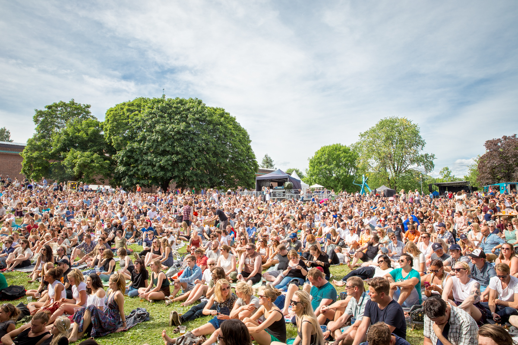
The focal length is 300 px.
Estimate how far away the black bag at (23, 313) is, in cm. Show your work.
Opposite edges: (20, 302), (20, 320)
True size ~ 34.0 cm
Size in the image = 320 - 302 = 18 px
Depth = focal length * true size / size in the image = 300 * 34.0 / 18 = 566.7 cm
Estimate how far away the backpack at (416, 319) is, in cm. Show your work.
Opposite edges: (417, 308), (418, 329)
True size ~ 32.2 cm
Size in the image = sqrt((418 - 417)**2 + (329 - 308)**2) = 21 px
Depth = focal length * true size / size in the image = 300 * 32.2 / 21 = 460.0 cm
